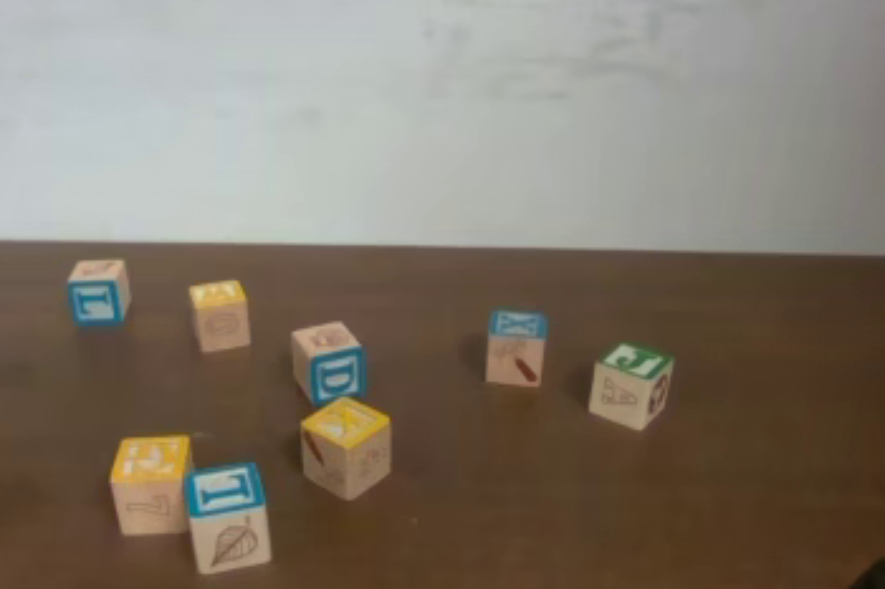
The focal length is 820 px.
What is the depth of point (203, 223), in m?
0.630
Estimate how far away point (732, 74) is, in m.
0.546
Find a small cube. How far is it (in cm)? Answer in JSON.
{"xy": [633, 367], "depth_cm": 41.3}
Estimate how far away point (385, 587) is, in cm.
32.6
